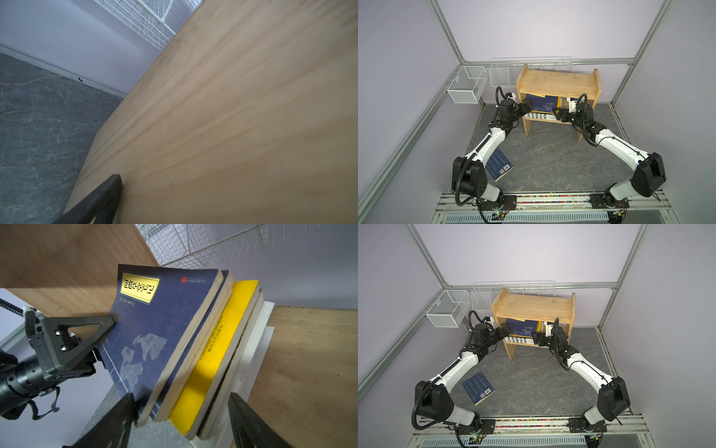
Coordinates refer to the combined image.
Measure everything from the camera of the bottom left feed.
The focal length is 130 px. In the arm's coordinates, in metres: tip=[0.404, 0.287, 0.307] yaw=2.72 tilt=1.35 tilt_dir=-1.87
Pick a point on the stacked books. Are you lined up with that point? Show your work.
Stacked books: at (154, 332)
Spot straight below the gripper: (185, 408)
Offset right in the image: about -0.012 m
Offset up in the image: about 0.056 m
Image right, in the arm's axes = (cos(yaw), sin(yaw)) = (cos(2.72), sin(2.72)) = (-0.912, 0.409)
Image up, in the arm's axes = (-sin(yaw), cos(yaw)) = (-0.409, -0.912)
Move = offset right * image right + offset up * image up = -0.012 * (-0.912, 0.409) + 0.056 * (-0.409, -0.912) = (-0.012, -0.056) m
Target = tip + move = (0.404, 0.287) + (-0.012, -0.056) = (0.392, 0.231) m
Distance to move = sqrt((-0.012)^2 + (-0.056)^2) = 0.057 m
Lined up (within 0.02 m)? 0.057 >= 0.02, so no
